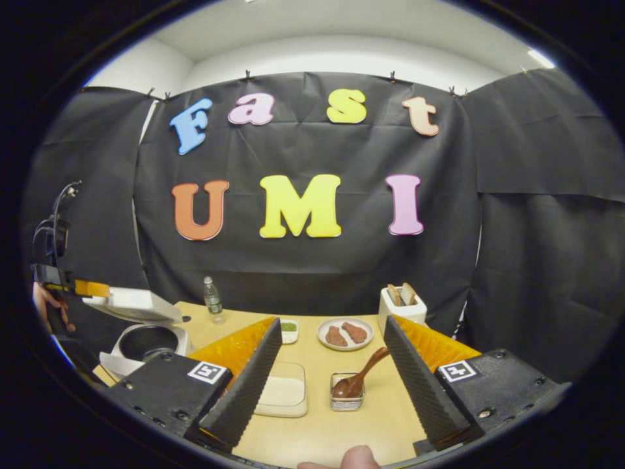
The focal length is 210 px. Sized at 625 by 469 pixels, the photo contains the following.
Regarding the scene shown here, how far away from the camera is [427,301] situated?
88.7 cm

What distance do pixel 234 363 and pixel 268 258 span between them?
85.0cm

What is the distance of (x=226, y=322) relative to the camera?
0.738m

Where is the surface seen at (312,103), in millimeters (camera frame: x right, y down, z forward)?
(-16, -756, 860)

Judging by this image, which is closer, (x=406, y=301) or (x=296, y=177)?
(x=406, y=301)

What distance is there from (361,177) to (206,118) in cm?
88.9

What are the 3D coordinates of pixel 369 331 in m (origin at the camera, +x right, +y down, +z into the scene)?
(0.197, 0.394, 0.647)

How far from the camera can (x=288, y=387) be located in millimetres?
380

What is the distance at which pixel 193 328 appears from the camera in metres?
0.654

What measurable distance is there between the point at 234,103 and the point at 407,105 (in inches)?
36.97

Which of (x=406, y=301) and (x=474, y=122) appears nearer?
(x=406, y=301)

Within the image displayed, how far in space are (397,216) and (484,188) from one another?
55.2 cm

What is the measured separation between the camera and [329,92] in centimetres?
85.5

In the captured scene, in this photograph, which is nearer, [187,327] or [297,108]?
[187,327]

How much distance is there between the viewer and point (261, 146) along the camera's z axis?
34.63 inches

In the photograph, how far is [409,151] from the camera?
2.876 ft

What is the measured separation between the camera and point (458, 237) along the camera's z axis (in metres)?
0.852

